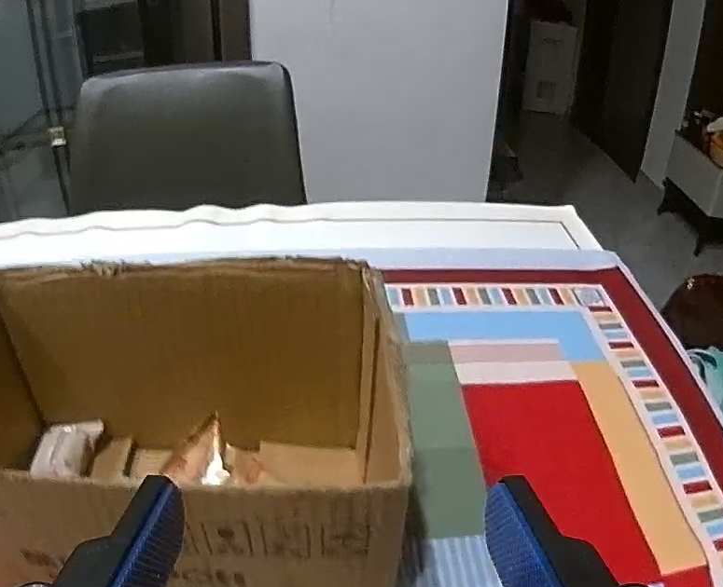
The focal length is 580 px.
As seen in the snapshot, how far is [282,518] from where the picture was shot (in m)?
0.183

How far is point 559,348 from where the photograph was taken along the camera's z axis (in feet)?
1.559

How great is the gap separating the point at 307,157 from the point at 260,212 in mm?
789

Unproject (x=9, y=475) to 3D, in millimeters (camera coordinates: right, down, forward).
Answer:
(-125, 64, 170)

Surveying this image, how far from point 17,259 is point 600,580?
2.173ft

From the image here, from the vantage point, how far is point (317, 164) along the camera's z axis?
4.652 feet

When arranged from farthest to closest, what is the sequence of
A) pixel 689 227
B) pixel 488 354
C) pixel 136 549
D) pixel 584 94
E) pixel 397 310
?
pixel 584 94 → pixel 689 227 → pixel 397 310 → pixel 488 354 → pixel 136 549

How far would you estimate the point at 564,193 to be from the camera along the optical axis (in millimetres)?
2437

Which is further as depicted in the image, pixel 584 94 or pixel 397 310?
pixel 584 94

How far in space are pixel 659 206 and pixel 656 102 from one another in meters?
0.510

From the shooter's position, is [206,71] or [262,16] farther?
[262,16]

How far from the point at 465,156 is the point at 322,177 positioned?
0.367m

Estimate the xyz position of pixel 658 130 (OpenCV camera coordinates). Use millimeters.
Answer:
(1395, -778, 2378)

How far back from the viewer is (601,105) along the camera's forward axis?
118.52 inches

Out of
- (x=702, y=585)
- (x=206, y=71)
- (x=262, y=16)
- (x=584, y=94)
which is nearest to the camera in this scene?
(x=702, y=585)

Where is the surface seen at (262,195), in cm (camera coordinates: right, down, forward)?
(-15.3, -15.4, 88.1)

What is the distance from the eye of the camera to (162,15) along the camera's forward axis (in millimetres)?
1246

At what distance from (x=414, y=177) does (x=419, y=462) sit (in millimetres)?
1161

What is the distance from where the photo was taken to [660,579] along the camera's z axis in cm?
29.3

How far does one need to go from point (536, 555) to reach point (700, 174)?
7.804 feet

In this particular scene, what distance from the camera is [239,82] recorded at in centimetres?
85.0

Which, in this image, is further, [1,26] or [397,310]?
[1,26]

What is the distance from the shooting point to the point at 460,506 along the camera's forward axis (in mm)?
345
